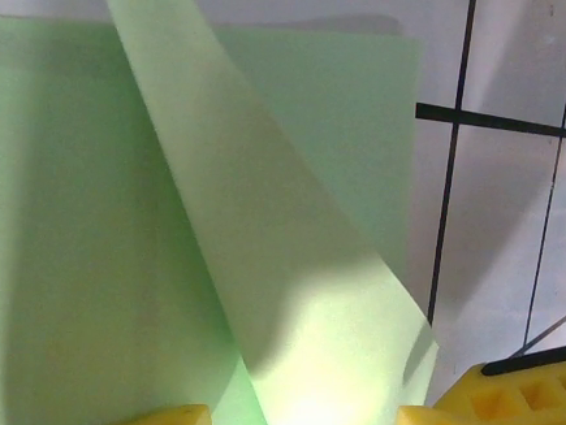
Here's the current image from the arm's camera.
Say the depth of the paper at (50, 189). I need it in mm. That's 70 mm.
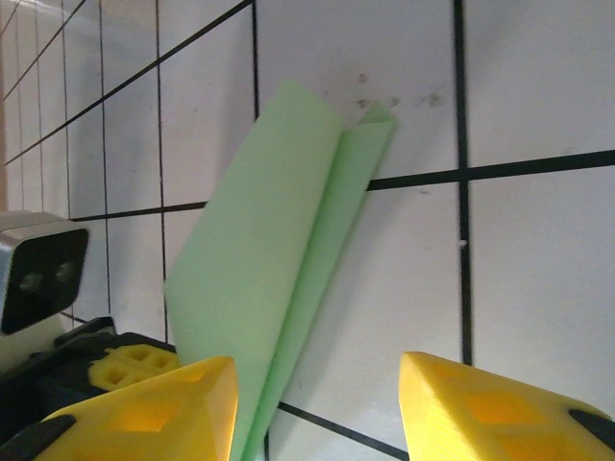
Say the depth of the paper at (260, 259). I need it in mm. That's 151 mm.
